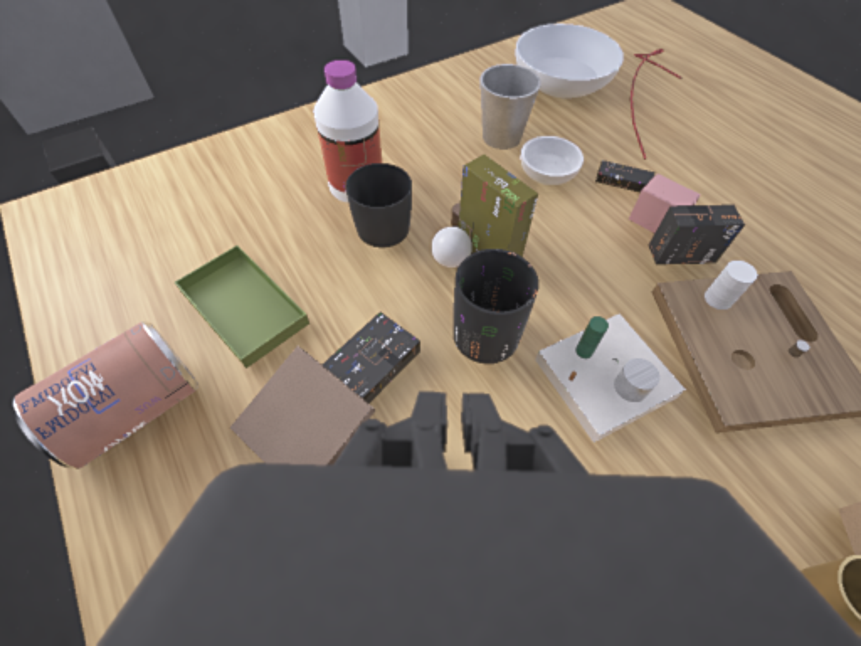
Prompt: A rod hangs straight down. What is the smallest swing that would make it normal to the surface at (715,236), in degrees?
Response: ~90°

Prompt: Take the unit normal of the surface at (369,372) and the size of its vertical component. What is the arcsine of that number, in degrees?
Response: ~90°

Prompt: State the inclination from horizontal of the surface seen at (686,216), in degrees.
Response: ~1°

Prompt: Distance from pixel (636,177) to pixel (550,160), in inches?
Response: ~4.2 inches

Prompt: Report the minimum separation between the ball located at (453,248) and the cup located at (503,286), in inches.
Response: ~1.8 inches

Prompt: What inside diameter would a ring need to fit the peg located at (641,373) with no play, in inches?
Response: ~1.2 inches

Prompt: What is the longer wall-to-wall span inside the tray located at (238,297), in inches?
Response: ~4.8 inches

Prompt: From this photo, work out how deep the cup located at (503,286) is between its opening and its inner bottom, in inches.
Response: ~3.3 inches

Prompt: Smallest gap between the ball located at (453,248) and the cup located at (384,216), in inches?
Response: ~1.4 inches

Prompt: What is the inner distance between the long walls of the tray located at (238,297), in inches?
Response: ~2.8 inches

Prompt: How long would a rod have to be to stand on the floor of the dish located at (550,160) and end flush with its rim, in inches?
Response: ~0.8 inches

